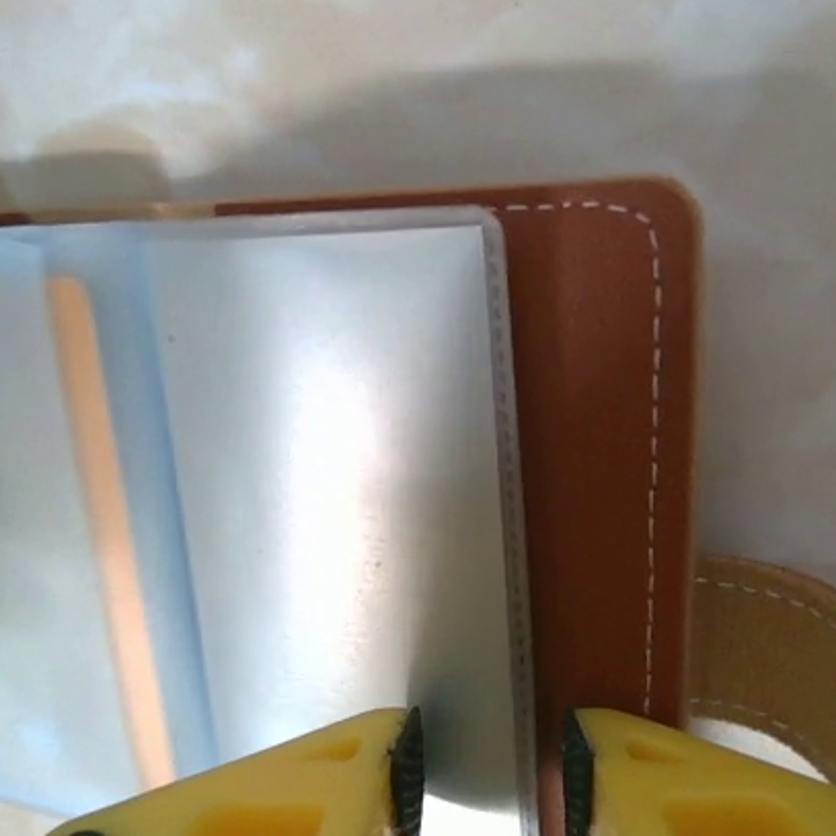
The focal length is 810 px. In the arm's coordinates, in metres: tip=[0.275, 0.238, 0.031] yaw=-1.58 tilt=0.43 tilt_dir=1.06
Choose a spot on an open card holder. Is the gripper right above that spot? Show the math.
Open card holder: pixel (602, 436)
Spot straight below the gripper: (496, 744)
Offset right in the image ≈ 0.011 m
Offset up in the image ≈ 0.037 m
Image right, in the arm's axes = (cos(yaw), sin(yaw)) = (cos(-1.58), sin(-1.58)) = (-0.009, -1.000)
Image up, in the arm's axes = (-sin(yaw), cos(yaw)) = (1.000, -0.009)
Move = offset right × image right + offset up × image up = 0.011 × (-0.009, -1.000) + 0.037 × (1.000, -0.009) = (0.037, -0.011) m
Target = tip + move = (0.275, 0.238) + (0.037, -0.011) = (0.312, 0.227) m
Distance to move = √(0.037² + (-0.011)²) = 0.039 m
Lined up (within 0.02 m)? 0.039 ≥ 0.02, so no
